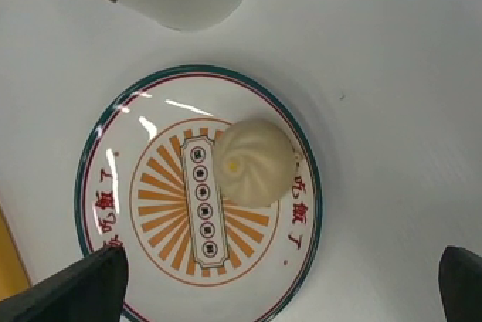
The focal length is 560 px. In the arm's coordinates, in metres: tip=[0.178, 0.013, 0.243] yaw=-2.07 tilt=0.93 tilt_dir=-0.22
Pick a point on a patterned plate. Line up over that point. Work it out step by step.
Patterned plate: at (217, 267)
Going straight down, the gripper lands at: (408, 221)
Offset right in the picture ≈ -0.138 m
Offset up in the picture ≈ -0.035 m
Picture right, in the arm's axes = (cos(yaw), sin(yaw)) = (cos(-2.07), sin(-2.07)) = (-0.479, -0.878)
Picture up, in the arm's axes = (-sin(yaw), cos(yaw)) = (0.878, -0.479)
Move = offset right × picture right + offset up × picture up = -0.138 × (-0.479, -0.878) + (-0.035) × (0.878, -0.479) = (0.035, 0.138) m
Goal = tip + move = (0.178, 0.013) + (0.035, 0.138) = (0.213, 0.151) m
Length of the move = √(0.035² + 0.138²) = 0.142 m
Lined up already (within 0.02 m)? 0.142 ≥ 0.02, so no
